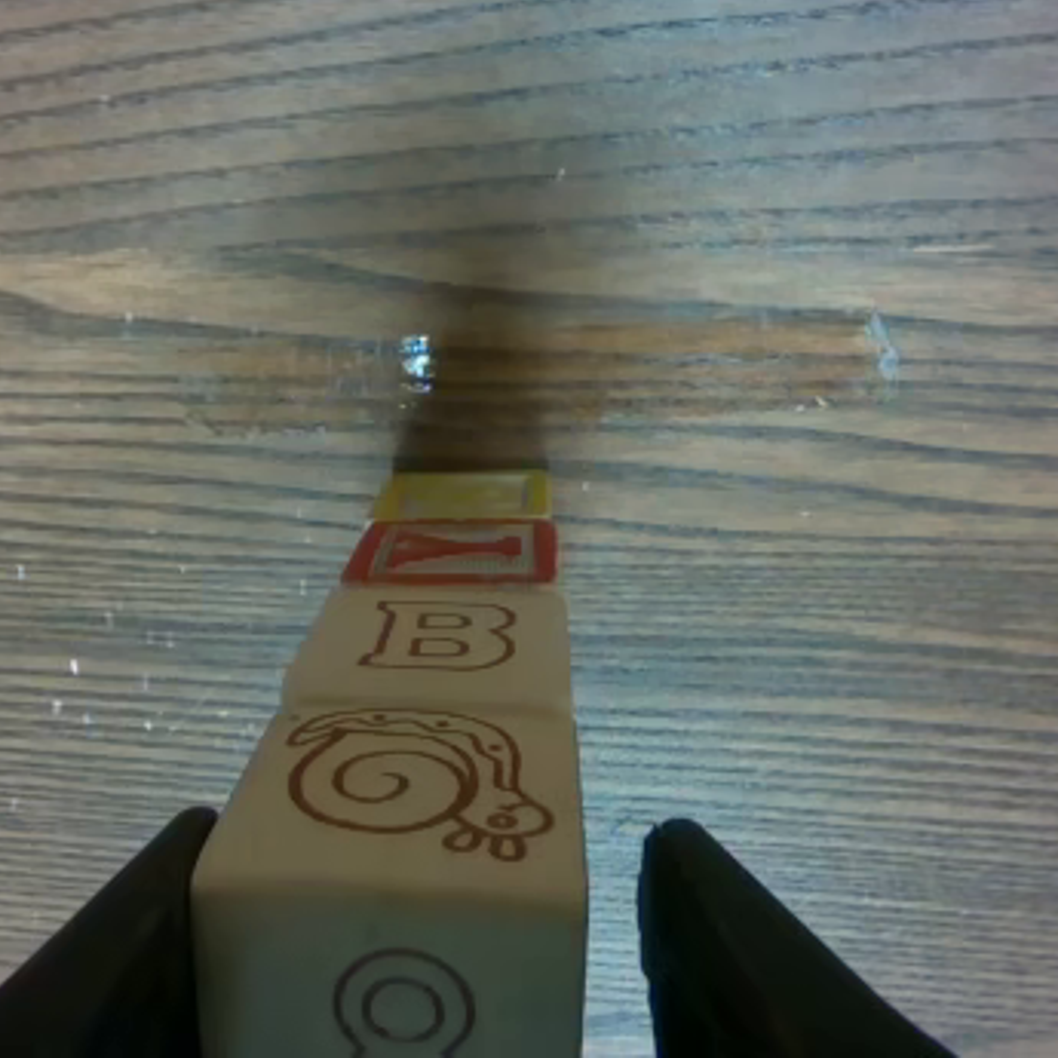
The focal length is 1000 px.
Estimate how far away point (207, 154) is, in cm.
17.8
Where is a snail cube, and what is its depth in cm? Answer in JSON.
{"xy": [394, 875], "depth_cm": 7.5}
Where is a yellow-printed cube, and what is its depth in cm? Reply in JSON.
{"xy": [427, 495], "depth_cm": 17.6}
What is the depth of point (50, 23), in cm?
17.4
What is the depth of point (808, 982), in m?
0.063
